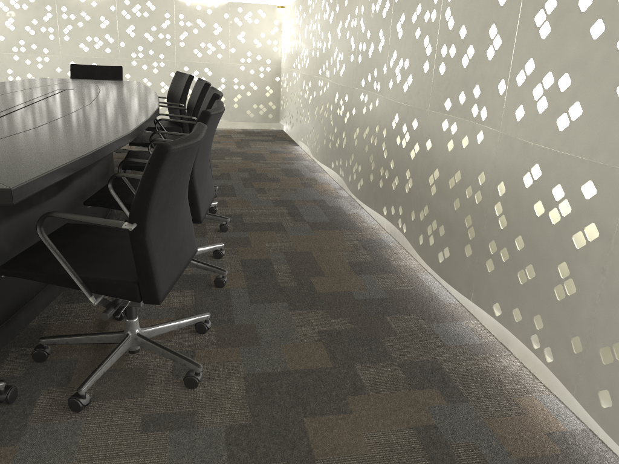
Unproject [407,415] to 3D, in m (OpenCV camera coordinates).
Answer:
(0.29, 0.54, 1.56)

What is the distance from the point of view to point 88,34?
571 centimetres

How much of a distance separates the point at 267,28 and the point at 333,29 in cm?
235

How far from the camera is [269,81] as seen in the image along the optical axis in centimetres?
627

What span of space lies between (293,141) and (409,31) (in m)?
3.33

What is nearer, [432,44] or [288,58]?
[432,44]

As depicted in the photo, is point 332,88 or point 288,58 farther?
point 288,58

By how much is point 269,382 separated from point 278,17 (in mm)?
5239

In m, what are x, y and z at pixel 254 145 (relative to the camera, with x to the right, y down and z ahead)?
(-0.56, -0.88, 5.50)

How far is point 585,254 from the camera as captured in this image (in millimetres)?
1454

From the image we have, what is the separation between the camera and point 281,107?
6.27m

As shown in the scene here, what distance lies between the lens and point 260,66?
6.21 meters

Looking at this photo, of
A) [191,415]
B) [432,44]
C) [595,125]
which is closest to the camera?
[595,125]

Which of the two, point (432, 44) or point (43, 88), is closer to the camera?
point (432, 44)

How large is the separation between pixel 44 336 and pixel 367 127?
7.20 feet

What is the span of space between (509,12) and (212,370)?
5.01ft

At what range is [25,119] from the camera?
2201mm

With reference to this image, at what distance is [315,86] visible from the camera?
4.58 metres

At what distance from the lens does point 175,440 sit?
1.42m

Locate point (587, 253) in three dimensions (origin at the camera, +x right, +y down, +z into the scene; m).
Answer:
(0.75, 0.06, 1.45)

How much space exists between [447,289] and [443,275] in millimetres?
193

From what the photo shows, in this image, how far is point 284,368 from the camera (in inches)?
69.1

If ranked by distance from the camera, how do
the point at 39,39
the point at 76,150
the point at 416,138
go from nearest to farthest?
the point at 76,150 < the point at 416,138 < the point at 39,39
